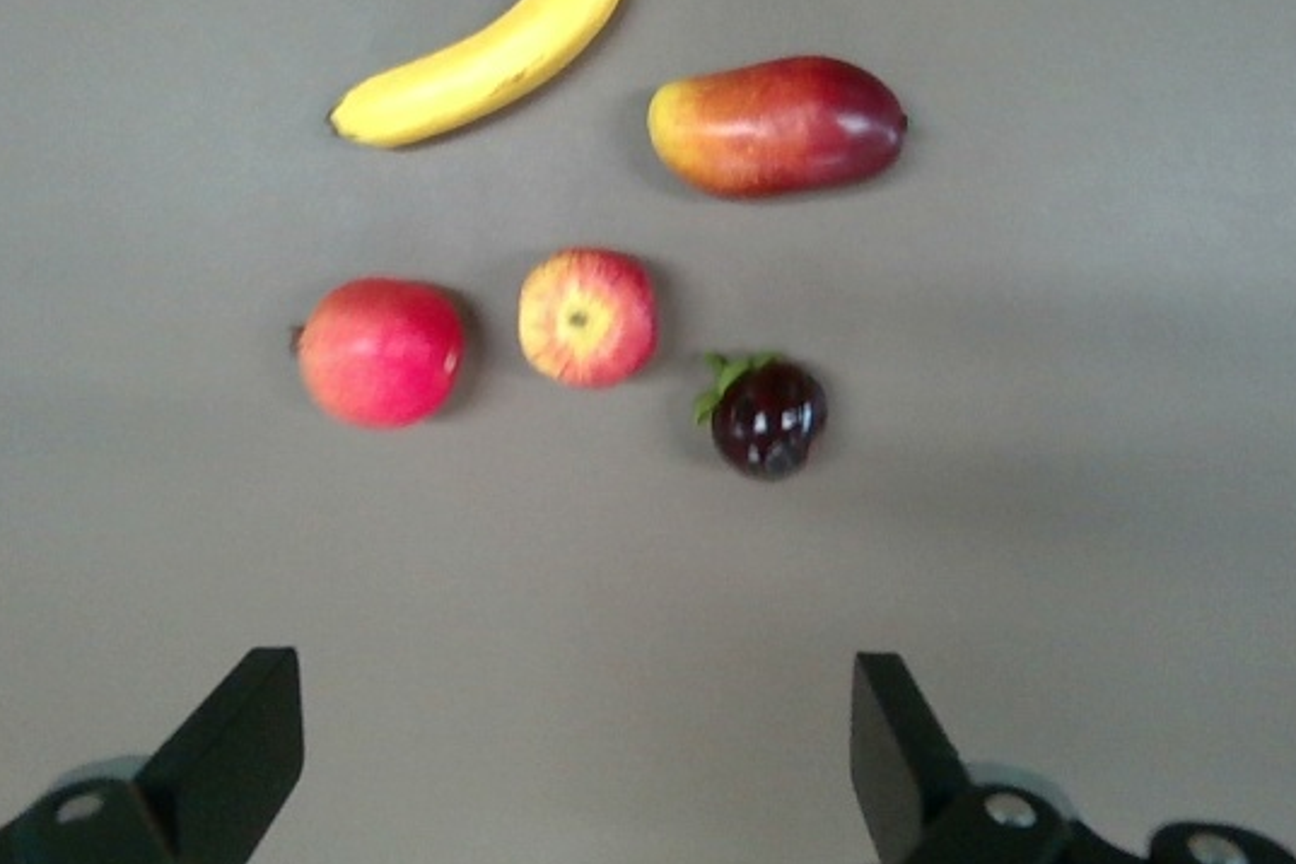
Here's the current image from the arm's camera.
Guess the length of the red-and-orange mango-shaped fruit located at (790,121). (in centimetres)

11.6

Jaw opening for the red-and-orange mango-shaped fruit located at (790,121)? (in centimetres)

6.0

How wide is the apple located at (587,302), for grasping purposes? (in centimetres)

6.5

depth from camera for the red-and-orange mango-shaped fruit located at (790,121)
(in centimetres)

42.7

